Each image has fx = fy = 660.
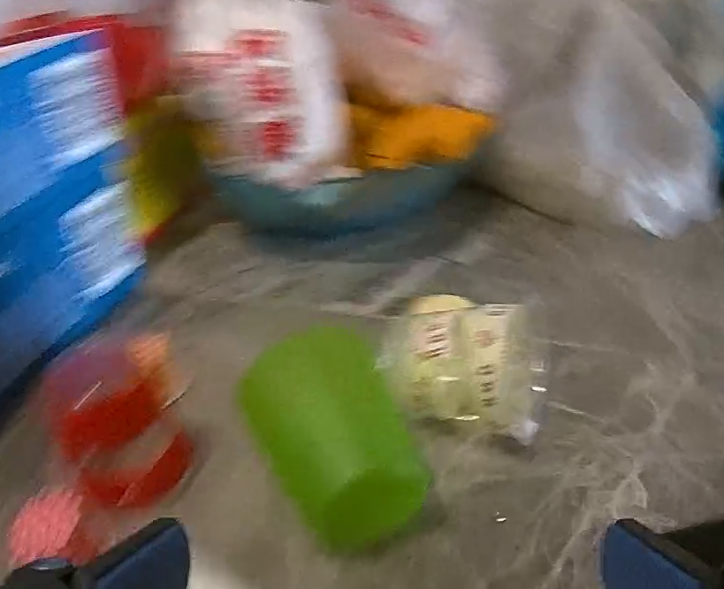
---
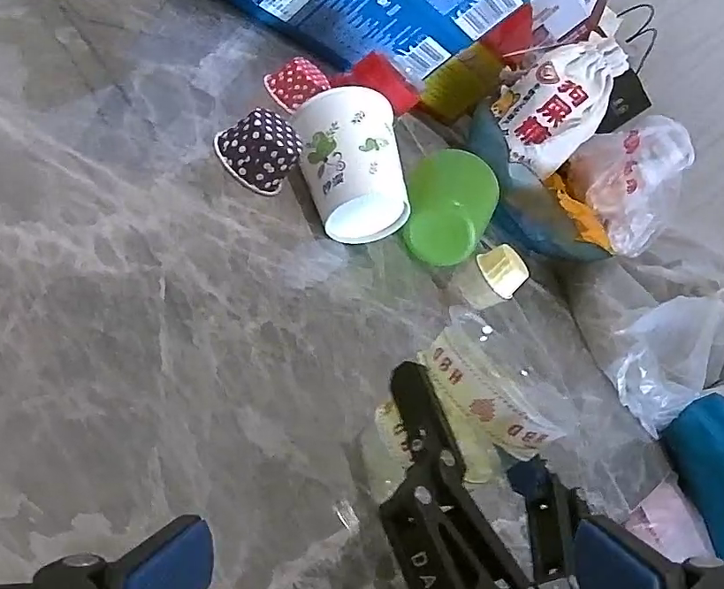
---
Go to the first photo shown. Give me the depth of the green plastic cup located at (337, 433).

It's 11.0 inches away.

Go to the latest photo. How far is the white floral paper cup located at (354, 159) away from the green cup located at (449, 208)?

They're about 4.3 inches apart.

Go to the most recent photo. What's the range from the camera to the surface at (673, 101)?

The depth is 42.0 inches.

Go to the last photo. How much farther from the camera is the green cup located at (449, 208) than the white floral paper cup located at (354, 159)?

Approximately 3.3 inches.

